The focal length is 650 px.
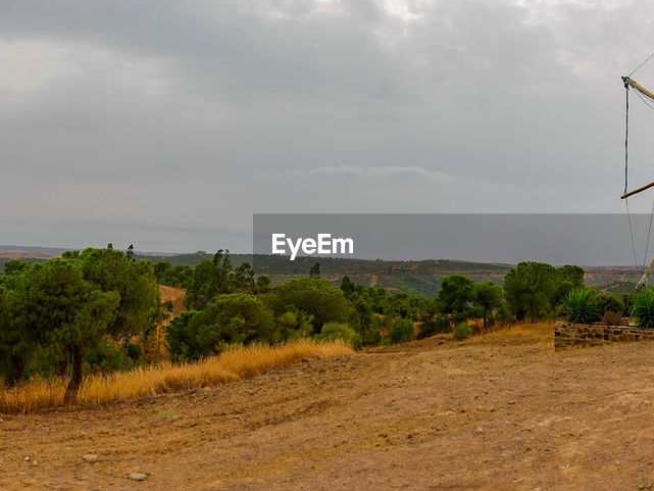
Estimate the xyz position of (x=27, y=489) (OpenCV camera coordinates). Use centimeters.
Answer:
(-237, 198, 580)

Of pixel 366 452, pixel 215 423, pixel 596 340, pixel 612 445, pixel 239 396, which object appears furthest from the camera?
pixel 596 340

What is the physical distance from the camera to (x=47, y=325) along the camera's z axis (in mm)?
10103

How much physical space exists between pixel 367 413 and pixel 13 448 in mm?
3749

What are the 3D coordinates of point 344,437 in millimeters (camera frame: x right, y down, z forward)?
(210, 2066, 7046)

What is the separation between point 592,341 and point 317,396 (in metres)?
6.18

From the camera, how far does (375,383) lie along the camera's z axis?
33.4 feet

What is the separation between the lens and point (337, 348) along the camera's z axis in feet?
45.0

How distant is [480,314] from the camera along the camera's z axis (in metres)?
22.4

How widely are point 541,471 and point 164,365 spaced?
933 centimetres

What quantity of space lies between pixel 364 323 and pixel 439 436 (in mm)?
19041

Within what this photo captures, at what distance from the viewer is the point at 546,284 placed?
800 inches

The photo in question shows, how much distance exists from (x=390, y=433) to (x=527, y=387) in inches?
99.6

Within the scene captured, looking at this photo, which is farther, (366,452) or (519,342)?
(519,342)

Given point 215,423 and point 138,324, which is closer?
point 215,423

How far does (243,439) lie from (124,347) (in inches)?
581

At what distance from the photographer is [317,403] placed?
902 cm

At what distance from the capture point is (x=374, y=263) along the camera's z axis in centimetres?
6079

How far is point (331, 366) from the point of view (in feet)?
39.6

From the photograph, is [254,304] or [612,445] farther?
[254,304]

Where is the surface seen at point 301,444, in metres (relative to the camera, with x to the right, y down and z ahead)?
(-0.24, 2.09, 6.96)

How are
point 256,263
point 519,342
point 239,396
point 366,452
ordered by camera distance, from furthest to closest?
point 256,263, point 519,342, point 239,396, point 366,452

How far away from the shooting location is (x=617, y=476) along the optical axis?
4.58 metres
